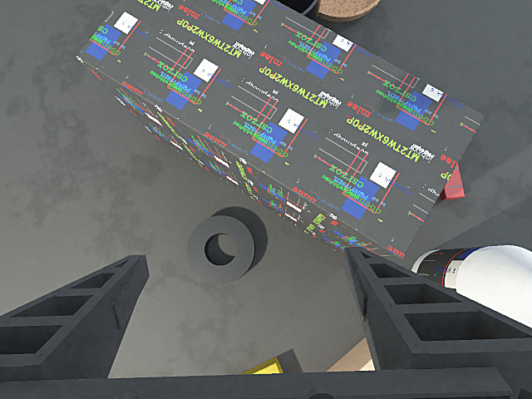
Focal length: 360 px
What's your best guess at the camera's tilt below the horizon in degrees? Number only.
80
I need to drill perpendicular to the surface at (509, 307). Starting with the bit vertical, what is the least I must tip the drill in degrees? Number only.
60
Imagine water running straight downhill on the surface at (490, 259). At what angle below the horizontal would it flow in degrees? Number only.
60
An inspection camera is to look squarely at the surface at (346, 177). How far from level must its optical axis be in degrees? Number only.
90
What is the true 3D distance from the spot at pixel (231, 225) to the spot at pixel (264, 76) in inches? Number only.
6.6
